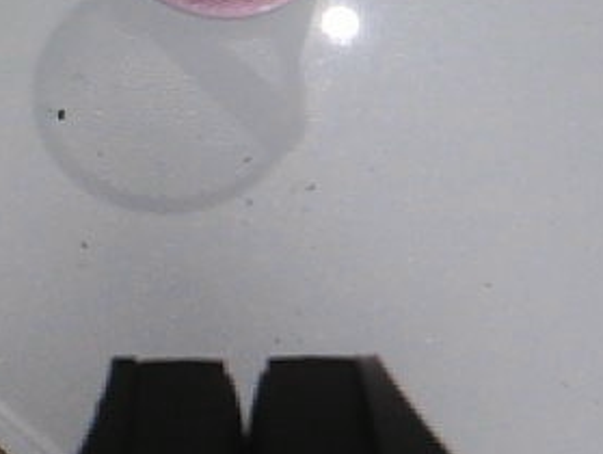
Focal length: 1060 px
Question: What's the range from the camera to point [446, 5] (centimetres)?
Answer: 38.7 cm.

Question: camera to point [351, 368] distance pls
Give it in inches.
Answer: Around 4.5 in.

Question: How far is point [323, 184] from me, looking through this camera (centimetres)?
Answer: I'd estimate 35.5 cm.

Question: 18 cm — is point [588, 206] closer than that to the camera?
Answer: no

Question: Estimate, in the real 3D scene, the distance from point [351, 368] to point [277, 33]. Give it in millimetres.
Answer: It's about 273 mm.

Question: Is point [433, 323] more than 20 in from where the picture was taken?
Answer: no

